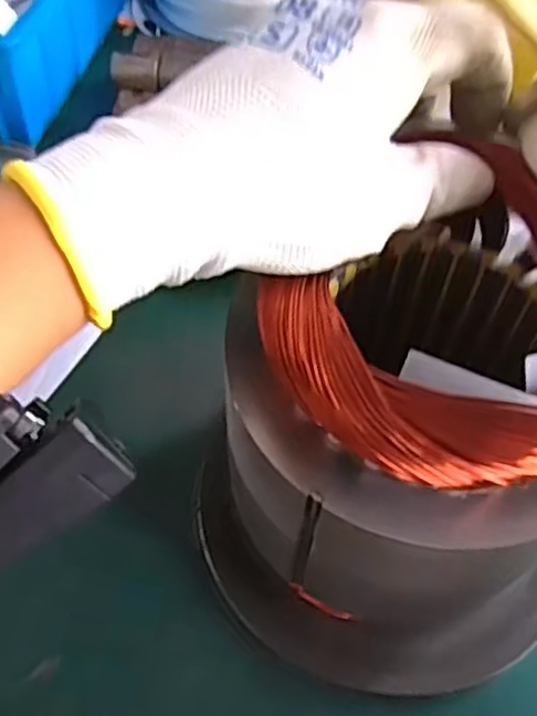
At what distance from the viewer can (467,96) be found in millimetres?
271

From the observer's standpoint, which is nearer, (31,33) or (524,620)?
(524,620)

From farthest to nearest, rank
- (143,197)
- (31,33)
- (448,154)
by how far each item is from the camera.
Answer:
(31,33), (448,154), (143,197)

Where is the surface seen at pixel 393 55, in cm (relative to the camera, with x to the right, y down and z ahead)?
(3.5, -8.4, 22.5)

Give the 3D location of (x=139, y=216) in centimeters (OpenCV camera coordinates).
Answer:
(-3.5, -3.8, 21.2)

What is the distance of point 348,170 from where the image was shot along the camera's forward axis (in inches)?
9.15

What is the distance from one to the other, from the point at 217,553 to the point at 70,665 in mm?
90

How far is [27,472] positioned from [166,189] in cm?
9.2

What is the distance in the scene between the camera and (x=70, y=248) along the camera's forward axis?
0.656 ft

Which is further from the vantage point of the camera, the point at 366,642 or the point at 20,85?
the point at 20,85

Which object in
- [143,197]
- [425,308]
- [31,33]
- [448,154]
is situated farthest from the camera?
[31,33]

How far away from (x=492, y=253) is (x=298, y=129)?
116 mm

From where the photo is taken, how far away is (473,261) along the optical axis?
0.31 meters

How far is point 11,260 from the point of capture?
197mm

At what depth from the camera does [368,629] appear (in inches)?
13.39

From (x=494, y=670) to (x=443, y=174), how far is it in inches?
9.23

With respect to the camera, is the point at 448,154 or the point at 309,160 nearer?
the point at 309,160

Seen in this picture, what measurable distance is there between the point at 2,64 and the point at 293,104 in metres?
0.34

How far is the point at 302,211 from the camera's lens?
0.23 metres

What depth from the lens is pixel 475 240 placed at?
30.4 cm

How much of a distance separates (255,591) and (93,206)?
0.737ft

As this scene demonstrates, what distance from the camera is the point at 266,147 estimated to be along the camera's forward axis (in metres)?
0.22

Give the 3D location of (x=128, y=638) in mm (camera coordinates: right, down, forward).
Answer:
(-70, 141, 367)
